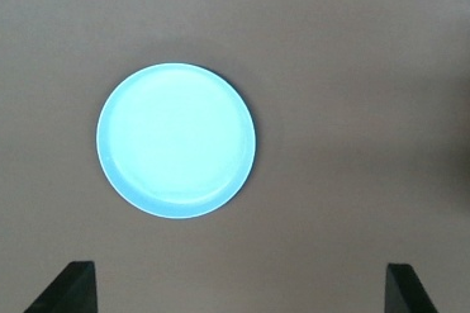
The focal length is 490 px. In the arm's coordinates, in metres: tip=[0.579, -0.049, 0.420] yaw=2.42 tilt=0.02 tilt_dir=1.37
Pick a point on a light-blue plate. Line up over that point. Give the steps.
Light-blue plate: pixel (175, 134)
Spot straight below the gripper: (259, 119)
Offset right in the picture ~ -0.100 m
Offset up in the picture ~ -0.016 m
Picture right, in the arm's axes = (cos(yaw), sin(yaw)) = (cos(2.42), sin(2.42)) = (-0.751, 0.661)
Picture up, in the arm's axes = (-sin(yaw), cos(yaw)) = (-0.661, -0.751)
Move = offset right * picture right + offset up * picture up = -0.100 * (-0.751, 0.661) + (-0.016) * (-0.661, -0.751) = (0.086, -0.054) m
Goal = tip + move = (0.579, -0.049) + (0.086, -0.054) = (0.665, -0.103) m
Distance to move = sqrt(0.086**2 + (-0.054)**2) = 0.102 m
Lined up to begin with (within 0.02 m)? 0.102 >= 0.02, so no
